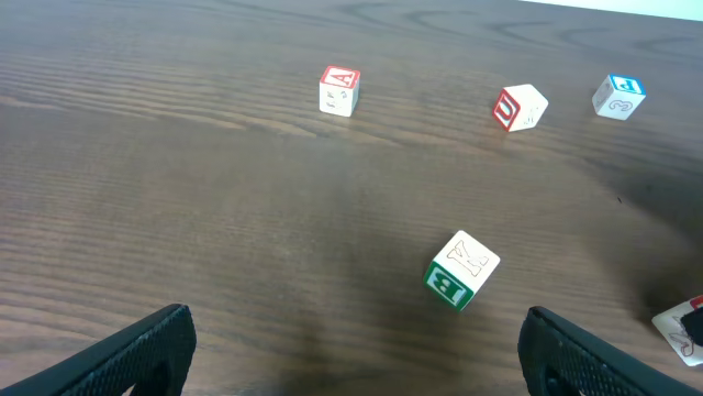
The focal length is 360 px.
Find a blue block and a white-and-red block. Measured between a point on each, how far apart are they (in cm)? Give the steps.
Blue block: at (618, 96), depth ≈ 34.1 cm
White-and-red block: at (519, 108), depth ≈ 31.1 cm
Difference in the image plane ≈ 11.3 cm
Depth difference = 34.1 − 31.1 = 3.0 cm
Straight-line distance = √(difference in the image plane² + depth difference²) = √(11.3² + 3.0²) = 11.7 cm
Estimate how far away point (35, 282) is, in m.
0.210
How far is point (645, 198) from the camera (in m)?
0.293
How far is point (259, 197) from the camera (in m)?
0.262
